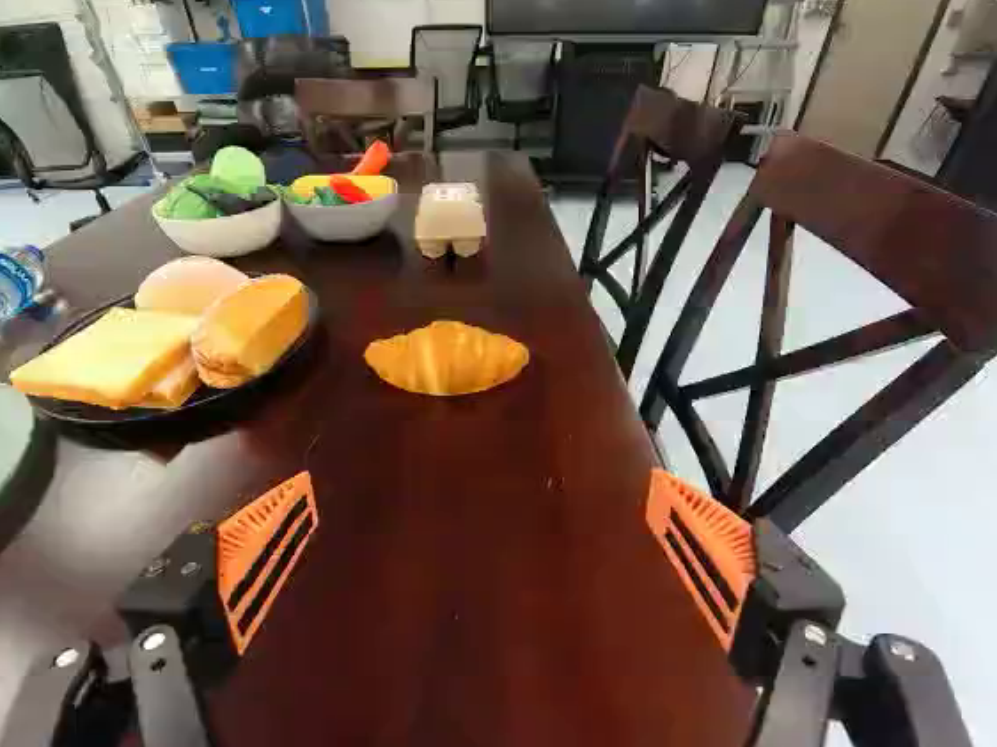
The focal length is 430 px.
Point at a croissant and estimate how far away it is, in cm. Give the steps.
Position in the image: (449, 361)
Edge pixels: (364, 358), (529, 358)
Apparent span = 529 - 364 = 165 px
Actual span ≈ 14.8 cm
Distance from the camera = focal length × actual span / apparent span = 430 × 14.8 / 165 = 38.6 cm
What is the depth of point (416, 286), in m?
0.532
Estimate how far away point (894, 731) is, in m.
0.089
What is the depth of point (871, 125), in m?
3.807
